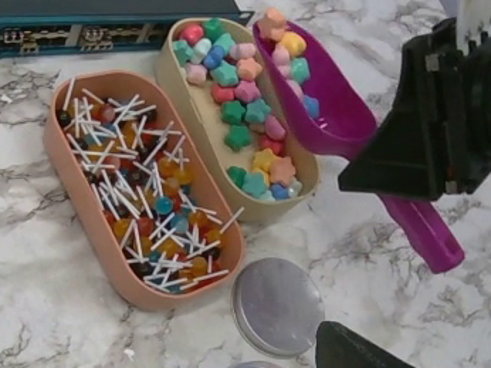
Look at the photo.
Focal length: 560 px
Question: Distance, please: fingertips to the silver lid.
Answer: About 12.6 inches.

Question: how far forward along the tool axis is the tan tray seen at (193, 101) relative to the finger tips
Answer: The tan tray seen at (193, 101): 12.5 inches.

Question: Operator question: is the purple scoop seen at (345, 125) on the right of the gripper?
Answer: Yes

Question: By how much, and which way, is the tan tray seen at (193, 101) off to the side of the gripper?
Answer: Estimate: 0.8 inches to the right.

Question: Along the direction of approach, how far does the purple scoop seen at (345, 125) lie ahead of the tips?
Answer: Approx. 10.7 inches.

